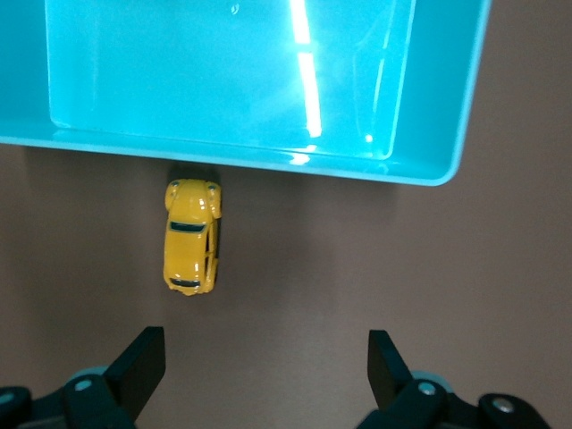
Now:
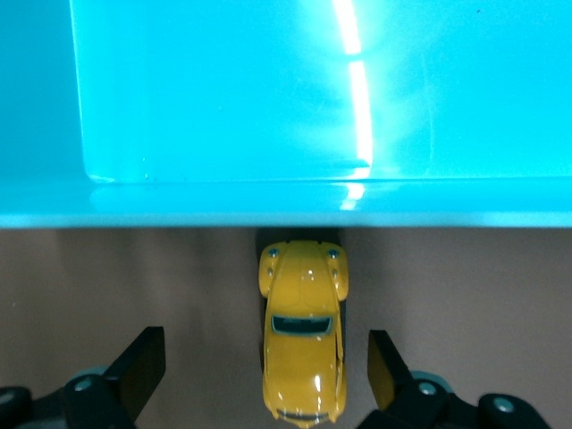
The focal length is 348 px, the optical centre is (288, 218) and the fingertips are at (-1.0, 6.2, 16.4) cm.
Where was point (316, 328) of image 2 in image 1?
[195, 229]
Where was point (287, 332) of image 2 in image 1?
[178, 230]
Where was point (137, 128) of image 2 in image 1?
[89, 92]
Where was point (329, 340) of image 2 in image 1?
[202, 237]
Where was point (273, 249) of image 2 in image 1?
[175, 182]
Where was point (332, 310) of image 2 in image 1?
[207, 221]
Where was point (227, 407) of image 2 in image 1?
[141, 284]
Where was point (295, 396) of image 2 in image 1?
[181, 270]
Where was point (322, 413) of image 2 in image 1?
[197, 282]
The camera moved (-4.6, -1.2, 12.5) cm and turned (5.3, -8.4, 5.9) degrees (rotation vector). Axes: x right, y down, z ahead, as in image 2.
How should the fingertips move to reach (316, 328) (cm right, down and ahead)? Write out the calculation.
Match in image 1: (195, 229)
Lens distortion: small
Corrected for the turn = (195, 229) rotated by (-5.3, 8.4, -5.9) degrees = (251, 267)
Disparity in x = 251 - 316 = -65 px
Pixels from centre = 251 - 288 = -37 px
Depth = (focal length * move right - pixels from centre * move ahead) / disparity = (348 * (-4.6) - (-37) * 12.5) / (-65) = (-1600.8 - (-462.5)) / (-65) = -1138.3 / (-65) = 17.5 cm
Right of the camera = (x - centre x) * depth / focal length = (316 - 288) * 17.5 / 348 = 1.4 cm
Down from the camera = (y - centre y) * depth / focal length = (328 - 218) * 17.5 / 348 = 5.5 cm
Offset = (right, down, depth) - fingertips = (1.4, 5.5, 17.5) - (-1.0, 6.2, 16.4) = (2.4, -0.7, 1.1) cm
Would closing now pinch that exact spot? maybe
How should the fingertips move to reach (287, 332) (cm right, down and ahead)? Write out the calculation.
Match in image 1: (178, 230)
Lens distortion: small
Corrected for the turn = (178, 230) rotated by (-5.3, 8.4, -5.9) degrees = (235, 270)
Disparity in y = 270 - 332 = -62 px
Pixels from centre = 270 - 218 = 52 px
Depth = (focal length * move down - pixels from centre * move ahead) / disparity = (348 * (-1.2) - 52 * 12.5) / (-62) = (-417.6 - 650) / (-62) = -1067.6 / (-62) = 17.2 cm
Right of the camera = (x - centre x) * depth / focal length = (287 - 288) * 17.2 / 348 = 0.0 cm
Down from the camera = (y - centre y) * depth / focal length = (332 - 218) * 17.2 / 348 = 5.6 cm
Offset = (right, down, depth) - fingertips = (0.0, 5.6, 17.2) - (-1.0, 6.2, 16.4) = (1.0, -0.6, 0.8) cm
Would closing now pinch that exact spot? maybe
